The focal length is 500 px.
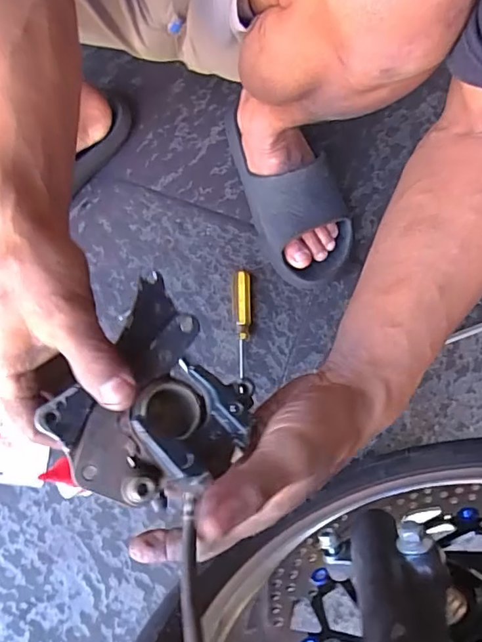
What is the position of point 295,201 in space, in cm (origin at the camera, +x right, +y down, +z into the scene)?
(6.6, -14.5, 60.1)

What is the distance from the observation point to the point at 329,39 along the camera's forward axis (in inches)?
11.56

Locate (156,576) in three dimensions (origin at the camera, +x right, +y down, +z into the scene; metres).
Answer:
(-0.092, 0.278, 0.541)

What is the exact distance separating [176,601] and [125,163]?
1.714 ft

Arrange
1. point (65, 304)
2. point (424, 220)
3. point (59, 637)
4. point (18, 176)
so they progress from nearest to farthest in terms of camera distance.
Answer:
point (65, 304), point (18, 176), point (424, 220), point (59, 637)

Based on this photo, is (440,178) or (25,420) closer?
(25,420)

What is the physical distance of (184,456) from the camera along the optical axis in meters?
0.25

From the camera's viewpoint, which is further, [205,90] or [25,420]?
[205,90]

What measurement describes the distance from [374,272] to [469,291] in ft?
0.20

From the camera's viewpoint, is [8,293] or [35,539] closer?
[8,293]

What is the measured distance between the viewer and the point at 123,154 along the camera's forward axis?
26.41 inches

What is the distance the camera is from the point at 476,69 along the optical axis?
10.81 inches

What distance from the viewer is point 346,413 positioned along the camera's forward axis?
0.902 feet

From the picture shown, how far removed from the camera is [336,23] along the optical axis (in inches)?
10.75

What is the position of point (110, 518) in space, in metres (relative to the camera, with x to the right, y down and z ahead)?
(-0.146, 0.221, 0.558)

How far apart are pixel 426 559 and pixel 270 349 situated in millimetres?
338

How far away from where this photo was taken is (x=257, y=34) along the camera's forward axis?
0.35 meters

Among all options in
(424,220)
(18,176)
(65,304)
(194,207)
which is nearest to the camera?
(65,304)

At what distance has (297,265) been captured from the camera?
614 mm

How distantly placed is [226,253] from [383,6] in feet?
1.33

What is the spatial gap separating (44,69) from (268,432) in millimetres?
279

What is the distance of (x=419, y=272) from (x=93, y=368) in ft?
0.69

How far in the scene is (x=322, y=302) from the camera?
62.7 centimetres
